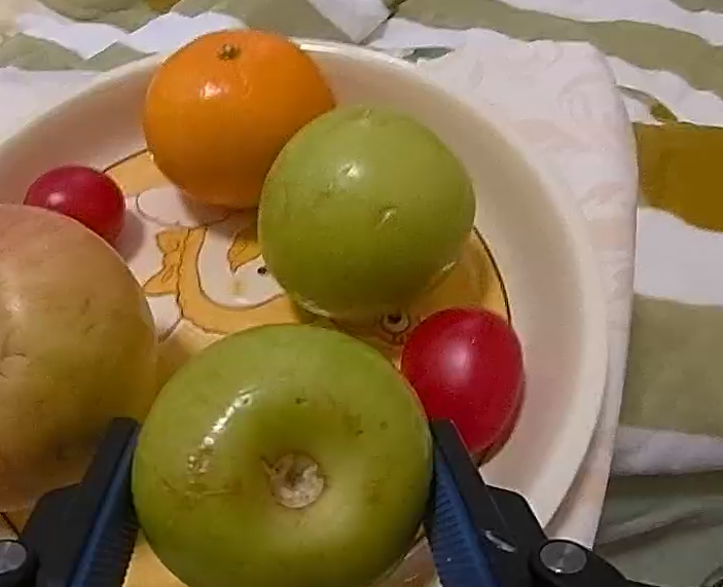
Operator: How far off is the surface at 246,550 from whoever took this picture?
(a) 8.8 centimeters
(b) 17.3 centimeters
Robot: (a)
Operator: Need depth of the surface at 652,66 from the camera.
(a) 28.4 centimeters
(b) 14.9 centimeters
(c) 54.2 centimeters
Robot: (c)
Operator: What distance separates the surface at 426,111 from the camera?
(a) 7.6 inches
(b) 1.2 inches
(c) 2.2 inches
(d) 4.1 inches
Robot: (a)
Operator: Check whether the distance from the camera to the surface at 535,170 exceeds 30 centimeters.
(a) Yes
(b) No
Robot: (b)
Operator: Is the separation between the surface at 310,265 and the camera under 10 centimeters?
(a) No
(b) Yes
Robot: (a)
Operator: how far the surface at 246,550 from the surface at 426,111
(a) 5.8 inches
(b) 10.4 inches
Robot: (a)
